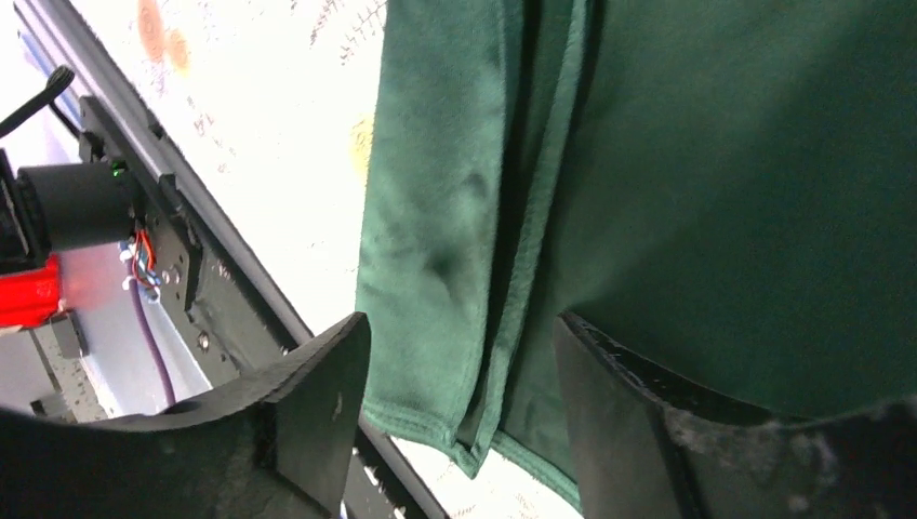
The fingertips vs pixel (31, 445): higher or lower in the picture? higher
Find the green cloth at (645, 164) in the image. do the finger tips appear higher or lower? lower
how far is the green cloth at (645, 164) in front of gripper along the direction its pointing 0.018 metres
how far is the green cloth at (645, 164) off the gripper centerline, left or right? right: 0.049 metres
